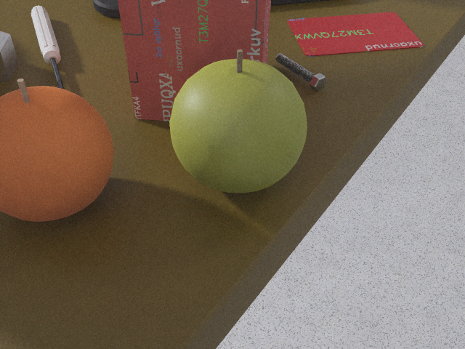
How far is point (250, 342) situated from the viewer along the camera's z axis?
1065mm

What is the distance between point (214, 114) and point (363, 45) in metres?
0.188

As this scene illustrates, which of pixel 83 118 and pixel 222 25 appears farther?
pixel 222 25

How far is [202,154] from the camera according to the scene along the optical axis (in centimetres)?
22.2

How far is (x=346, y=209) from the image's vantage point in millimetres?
1344

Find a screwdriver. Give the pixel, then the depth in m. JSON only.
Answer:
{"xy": [47, 41], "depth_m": 0.343}

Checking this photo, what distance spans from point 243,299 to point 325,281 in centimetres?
98.9

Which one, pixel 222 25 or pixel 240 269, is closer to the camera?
pixel 240 269

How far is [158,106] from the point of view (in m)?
0.290

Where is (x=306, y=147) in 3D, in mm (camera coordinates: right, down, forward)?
(40, -14, 281)

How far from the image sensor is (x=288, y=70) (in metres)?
0.339

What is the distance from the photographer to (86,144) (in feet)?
0.705

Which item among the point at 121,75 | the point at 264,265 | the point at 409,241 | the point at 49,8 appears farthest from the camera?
the point at 409,241

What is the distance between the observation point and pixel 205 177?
0.759ft

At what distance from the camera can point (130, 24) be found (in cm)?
25.8

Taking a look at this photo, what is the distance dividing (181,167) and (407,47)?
0.635 feet

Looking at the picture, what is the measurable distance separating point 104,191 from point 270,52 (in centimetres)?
16.3

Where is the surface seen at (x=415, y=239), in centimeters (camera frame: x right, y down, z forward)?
(44.9, 15.9, 127.0)
